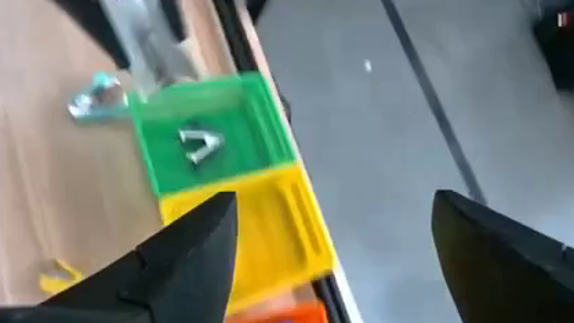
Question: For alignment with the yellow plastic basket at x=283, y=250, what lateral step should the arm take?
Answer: 0.029 m to the left

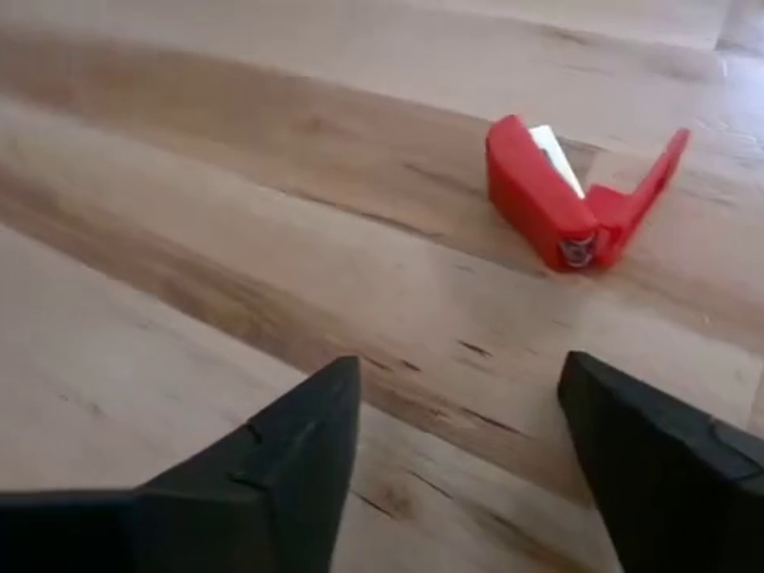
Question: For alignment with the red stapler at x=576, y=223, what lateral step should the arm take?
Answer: 0.020 m to the right

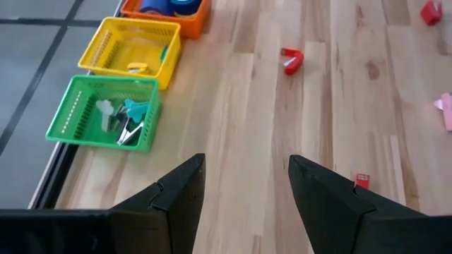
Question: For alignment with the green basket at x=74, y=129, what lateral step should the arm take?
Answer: 0.262 m to the left

